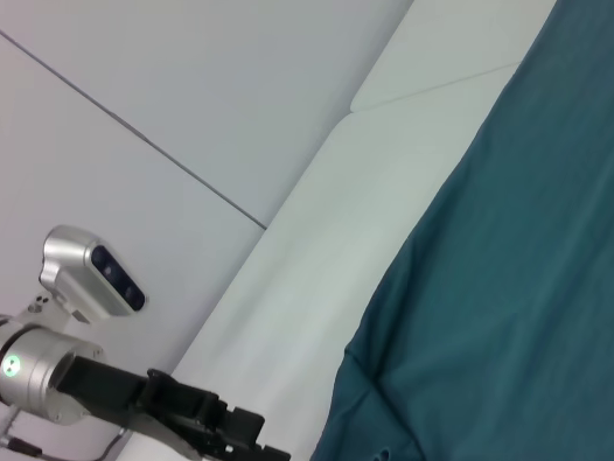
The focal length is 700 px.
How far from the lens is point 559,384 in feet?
1.19

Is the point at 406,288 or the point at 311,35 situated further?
the point at 311,35

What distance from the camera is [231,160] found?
0.95 m

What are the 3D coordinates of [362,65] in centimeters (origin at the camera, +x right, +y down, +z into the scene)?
(8.0, -23.9, 102.1)

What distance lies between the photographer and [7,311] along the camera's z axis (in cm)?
84.9

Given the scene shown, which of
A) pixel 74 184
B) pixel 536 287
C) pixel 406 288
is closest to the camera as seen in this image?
pixel 536 287

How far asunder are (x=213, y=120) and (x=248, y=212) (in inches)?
5.17

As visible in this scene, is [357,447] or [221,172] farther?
[221,172]

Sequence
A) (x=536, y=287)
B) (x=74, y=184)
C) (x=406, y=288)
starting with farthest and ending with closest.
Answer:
(x=74, y=184) > (x=406, y=288) > (x=536, y=287)

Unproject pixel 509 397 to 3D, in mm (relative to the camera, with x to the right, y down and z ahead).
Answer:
(111, 91, 384)

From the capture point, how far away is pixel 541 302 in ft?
1.34

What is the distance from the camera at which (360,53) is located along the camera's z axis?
1.02 metres

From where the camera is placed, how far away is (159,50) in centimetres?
90.4

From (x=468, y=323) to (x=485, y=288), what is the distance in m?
0.03

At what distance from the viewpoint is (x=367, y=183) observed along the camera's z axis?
752 millimetres

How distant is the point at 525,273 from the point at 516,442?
0.369ft

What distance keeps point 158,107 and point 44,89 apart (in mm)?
132

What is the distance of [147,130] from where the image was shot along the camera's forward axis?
35.57 inches

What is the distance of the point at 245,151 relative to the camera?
957mm

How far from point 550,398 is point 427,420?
85mm

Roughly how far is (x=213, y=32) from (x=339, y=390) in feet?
1.88

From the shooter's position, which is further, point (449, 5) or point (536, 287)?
point (449, 5)

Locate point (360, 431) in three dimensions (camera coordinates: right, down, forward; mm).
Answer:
(35, 133, 471)
